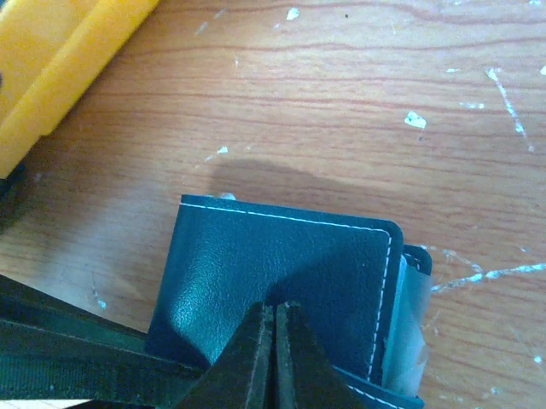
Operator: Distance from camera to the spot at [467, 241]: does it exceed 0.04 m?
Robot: Yes
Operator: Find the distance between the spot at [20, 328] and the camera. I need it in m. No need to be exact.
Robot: 0.08 m
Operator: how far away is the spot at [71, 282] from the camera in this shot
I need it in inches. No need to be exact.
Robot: 6 in
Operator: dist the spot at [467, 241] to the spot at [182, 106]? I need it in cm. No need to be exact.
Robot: 11 cm
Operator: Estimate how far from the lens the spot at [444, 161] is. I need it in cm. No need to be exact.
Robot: 10 cm
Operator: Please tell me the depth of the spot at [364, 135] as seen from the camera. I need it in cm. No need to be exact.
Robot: 11 cm
